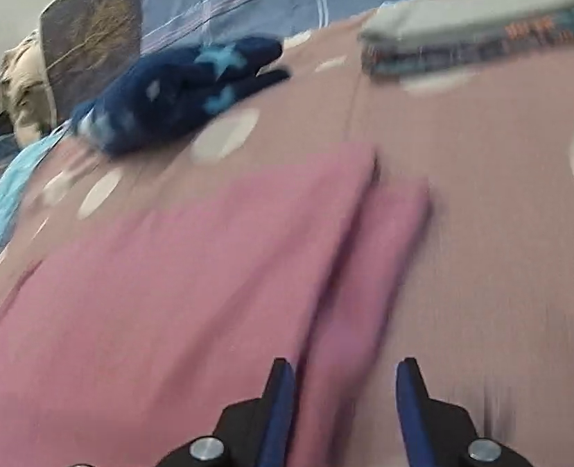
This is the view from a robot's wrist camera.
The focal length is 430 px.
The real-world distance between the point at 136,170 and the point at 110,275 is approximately 184 mm.
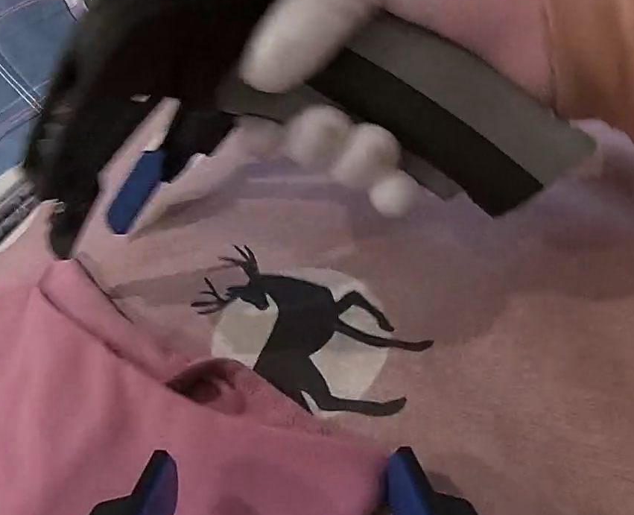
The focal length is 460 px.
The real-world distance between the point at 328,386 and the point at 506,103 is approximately 106 mm.
